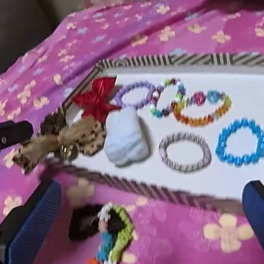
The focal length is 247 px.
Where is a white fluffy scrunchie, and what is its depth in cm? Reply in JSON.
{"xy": [127, 141], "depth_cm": 27.9}
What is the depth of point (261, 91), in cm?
32.1
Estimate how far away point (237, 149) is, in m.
0.26
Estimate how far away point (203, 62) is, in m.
0.38
